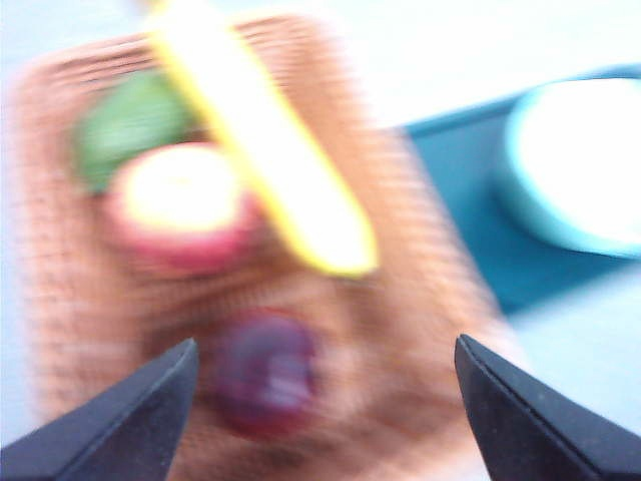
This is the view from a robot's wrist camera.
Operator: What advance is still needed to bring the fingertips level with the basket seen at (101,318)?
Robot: That'd be 10.9cm.
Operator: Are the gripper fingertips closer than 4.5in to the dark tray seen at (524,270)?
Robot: No.
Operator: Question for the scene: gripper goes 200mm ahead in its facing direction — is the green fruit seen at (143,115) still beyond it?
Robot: No.
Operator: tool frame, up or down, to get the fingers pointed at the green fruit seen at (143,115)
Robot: Move the gripper up.
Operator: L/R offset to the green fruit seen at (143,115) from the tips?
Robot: Just about 10.7cm left.
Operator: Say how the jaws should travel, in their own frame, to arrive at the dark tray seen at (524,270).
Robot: The gripper should go 13.2cm right, 5.6cm down and 17.8cm forward.
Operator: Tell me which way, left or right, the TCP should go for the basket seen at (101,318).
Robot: Left, judging by the image.
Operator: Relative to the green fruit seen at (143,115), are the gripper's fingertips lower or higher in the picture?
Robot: The gripper's fingertips are lower in the picture.
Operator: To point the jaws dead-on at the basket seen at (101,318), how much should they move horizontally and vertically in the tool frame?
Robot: Aligning the claw with the basket seen at (101,318) in the gripper's frame takes 12.2cm left and 5.3cm down.
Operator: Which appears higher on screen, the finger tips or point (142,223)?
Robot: Point (142,223) is higher in the photo.
